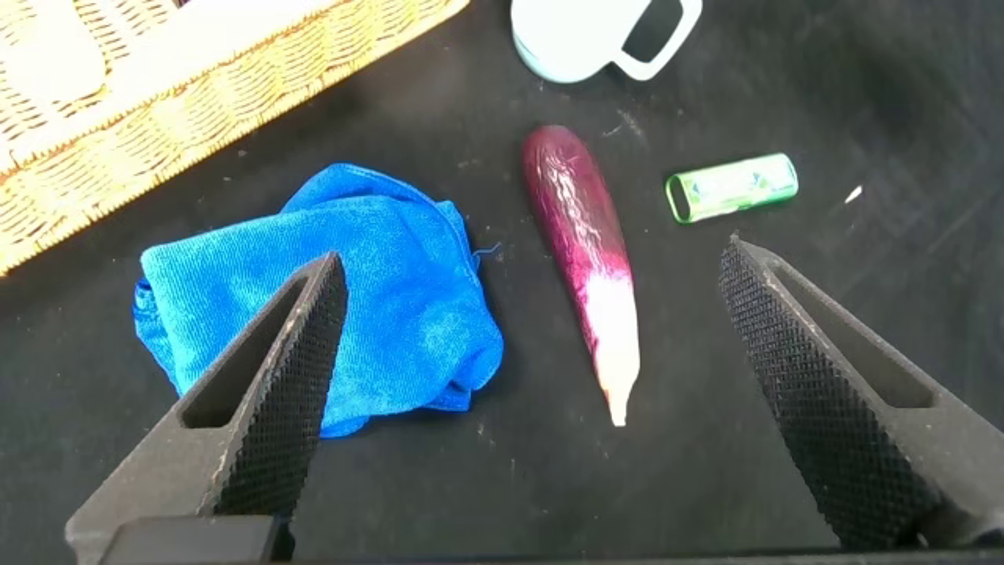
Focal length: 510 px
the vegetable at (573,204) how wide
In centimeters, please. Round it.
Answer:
roughly 4 cm
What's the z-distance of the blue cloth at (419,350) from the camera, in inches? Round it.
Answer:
9 in or so.
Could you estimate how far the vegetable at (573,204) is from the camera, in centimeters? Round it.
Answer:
Roughly 28 cm.
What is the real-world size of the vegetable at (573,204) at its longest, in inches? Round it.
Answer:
About 6 in, I think.
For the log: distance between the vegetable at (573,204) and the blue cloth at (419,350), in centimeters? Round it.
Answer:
Roughly 12 cm in a straight line.
